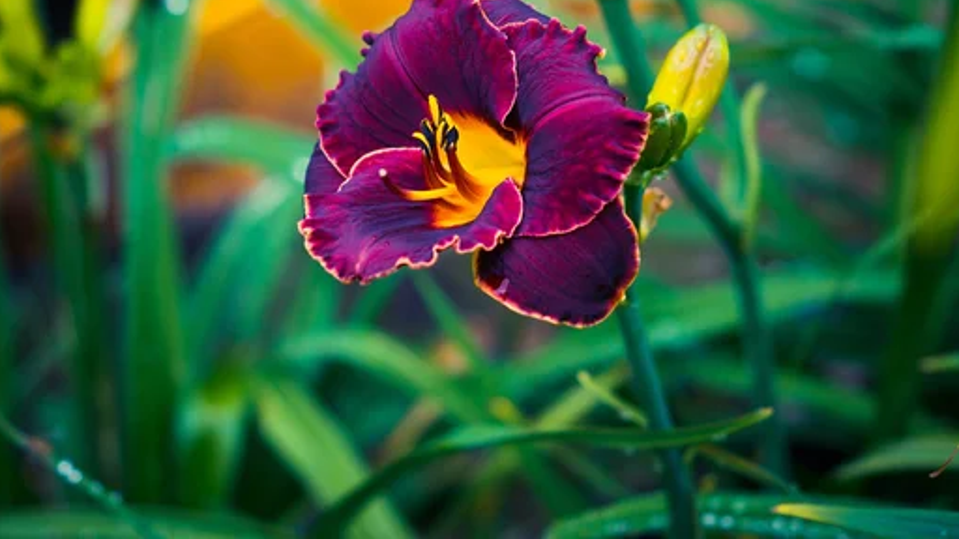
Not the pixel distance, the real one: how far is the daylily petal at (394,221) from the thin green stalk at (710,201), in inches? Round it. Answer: Just about 6 inches.
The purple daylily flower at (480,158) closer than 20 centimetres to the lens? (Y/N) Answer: N
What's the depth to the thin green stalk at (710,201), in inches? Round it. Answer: About 25 inches from the camera.
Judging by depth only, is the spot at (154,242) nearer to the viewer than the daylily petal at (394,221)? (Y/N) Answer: N
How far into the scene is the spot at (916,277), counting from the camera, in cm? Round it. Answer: The camera is 67 centimetres from the spot at (916,277).
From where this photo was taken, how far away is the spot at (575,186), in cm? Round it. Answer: About 50 centimetres from the camera.
